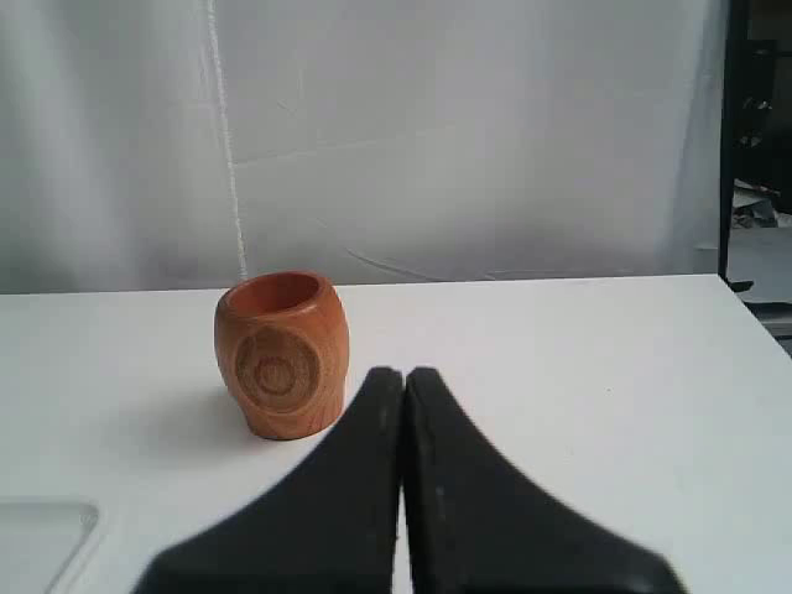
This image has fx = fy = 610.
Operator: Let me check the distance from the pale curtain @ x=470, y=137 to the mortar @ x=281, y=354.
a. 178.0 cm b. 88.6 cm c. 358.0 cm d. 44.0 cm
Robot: d.
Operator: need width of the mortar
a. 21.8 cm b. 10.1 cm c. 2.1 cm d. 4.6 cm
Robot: b.
